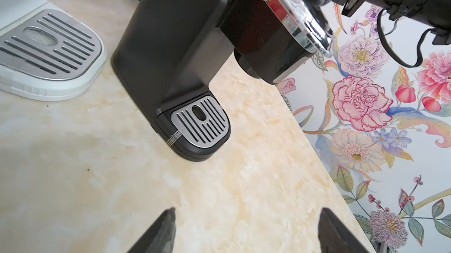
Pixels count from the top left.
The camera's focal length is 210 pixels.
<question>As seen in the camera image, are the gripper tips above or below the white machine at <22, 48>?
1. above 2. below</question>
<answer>2</answer>
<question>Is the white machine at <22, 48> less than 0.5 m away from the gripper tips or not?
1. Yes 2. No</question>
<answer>1</answer>
